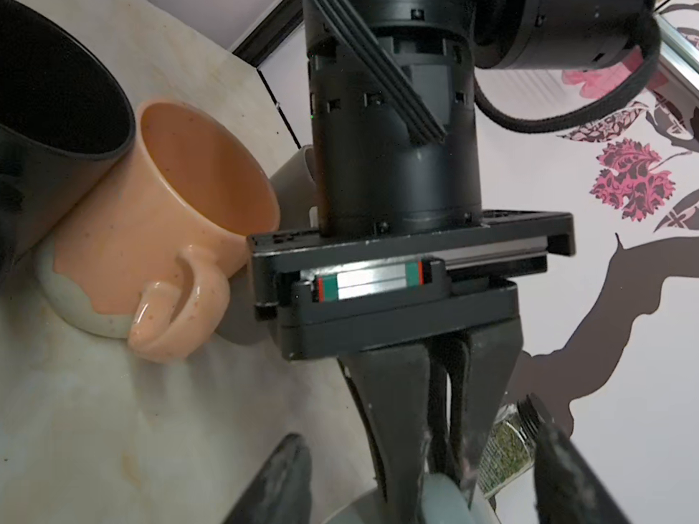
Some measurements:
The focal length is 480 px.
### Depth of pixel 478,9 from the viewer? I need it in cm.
about 15.1 cm

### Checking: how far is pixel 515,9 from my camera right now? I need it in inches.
about 5.7 in

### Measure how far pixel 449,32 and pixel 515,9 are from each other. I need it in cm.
about 3.0 cm

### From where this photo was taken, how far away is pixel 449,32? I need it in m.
about 0.134 m

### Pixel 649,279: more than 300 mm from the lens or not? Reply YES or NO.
YES

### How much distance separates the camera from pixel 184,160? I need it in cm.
about 29.4 cm

